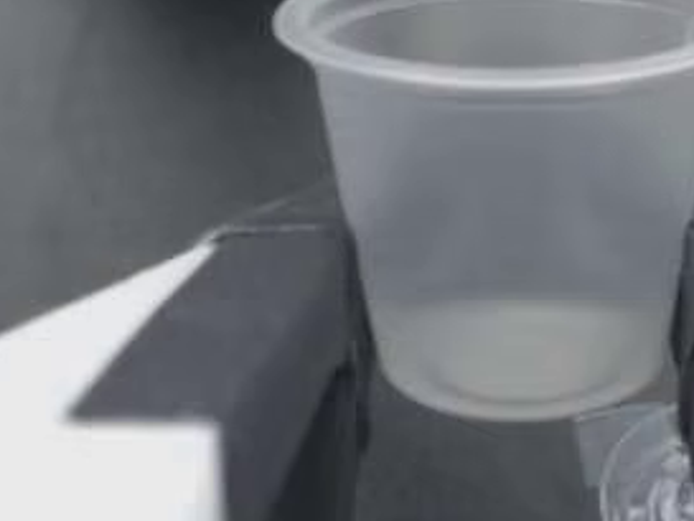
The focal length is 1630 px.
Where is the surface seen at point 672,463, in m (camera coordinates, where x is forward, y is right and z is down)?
(0.303, 0.061, 0.038)

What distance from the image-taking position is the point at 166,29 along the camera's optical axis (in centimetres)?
42.5

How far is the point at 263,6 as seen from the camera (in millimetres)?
426

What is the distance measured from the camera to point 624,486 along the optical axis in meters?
0.302

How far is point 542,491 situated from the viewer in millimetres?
304

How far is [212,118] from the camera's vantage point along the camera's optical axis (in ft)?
1.301

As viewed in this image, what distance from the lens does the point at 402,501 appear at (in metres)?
0.308

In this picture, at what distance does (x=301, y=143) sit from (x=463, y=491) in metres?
0.110

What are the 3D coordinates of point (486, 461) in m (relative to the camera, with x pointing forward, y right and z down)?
(0.312, 0.027, 0.038)

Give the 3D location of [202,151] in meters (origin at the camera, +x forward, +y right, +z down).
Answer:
(0.388, -0.034, -0.026)

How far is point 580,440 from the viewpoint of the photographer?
31.1 centimetres

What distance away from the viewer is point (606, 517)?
0.976ft

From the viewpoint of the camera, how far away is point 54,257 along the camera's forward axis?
37.0 centimetres
